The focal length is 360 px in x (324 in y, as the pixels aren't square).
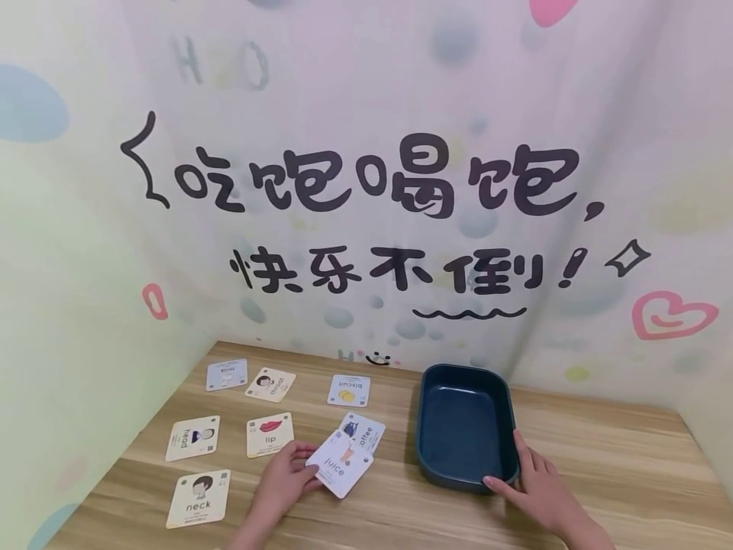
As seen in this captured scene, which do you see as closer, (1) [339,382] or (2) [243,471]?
(2) [243,471]

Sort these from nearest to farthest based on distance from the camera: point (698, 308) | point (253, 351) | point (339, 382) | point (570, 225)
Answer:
1. point (570, 225)
2. point (698, 308)
3. point (339, 382)
4. point (253, 351)

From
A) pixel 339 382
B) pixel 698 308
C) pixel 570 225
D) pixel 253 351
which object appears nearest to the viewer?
pixel 570 225

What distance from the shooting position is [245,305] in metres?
0.77

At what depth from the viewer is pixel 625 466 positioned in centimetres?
63.0

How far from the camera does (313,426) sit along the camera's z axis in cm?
68.2

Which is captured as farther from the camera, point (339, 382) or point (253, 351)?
point (253, 351)

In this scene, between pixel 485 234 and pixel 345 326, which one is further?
pixel 345 326

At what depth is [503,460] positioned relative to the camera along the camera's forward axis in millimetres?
612

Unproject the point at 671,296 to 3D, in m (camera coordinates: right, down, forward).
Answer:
(0.511, 0.040, 0.592)

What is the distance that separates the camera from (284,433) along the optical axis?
26.34 inches

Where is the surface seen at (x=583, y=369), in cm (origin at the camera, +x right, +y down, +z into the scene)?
(43.4, 20.9, 71.3)

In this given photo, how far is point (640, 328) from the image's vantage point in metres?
0.63

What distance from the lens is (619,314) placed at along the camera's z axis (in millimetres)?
630

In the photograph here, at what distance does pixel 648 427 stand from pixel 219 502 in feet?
2.60

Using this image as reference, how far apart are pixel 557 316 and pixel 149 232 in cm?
70.0

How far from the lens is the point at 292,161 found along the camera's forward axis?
53.1 cm

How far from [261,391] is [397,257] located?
0.42 m

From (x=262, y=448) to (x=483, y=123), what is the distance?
665mm

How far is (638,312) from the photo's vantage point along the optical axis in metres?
0.62

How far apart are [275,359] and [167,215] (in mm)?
411

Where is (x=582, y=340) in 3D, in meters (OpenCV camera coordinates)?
(0.408, 0.137, 0.674)

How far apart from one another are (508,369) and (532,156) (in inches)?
19.23
